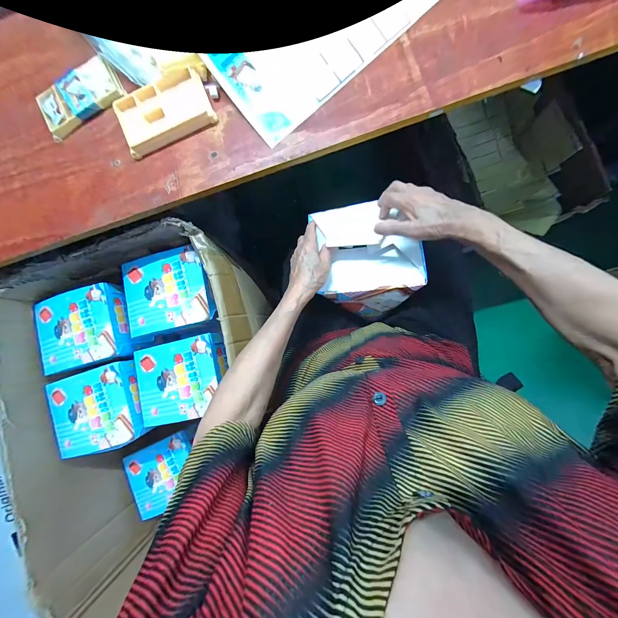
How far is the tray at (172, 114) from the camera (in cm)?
39.0
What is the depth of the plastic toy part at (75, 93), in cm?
41.6
